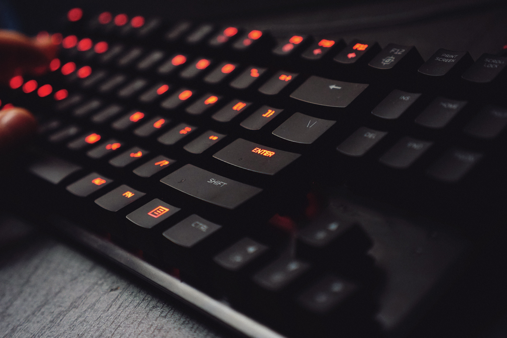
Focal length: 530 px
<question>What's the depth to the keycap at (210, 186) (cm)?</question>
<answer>21.7 centimeters, roughly.</answer>
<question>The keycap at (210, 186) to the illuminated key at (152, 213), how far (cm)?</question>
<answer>The distance is about 2.6 centimeters.</answer>
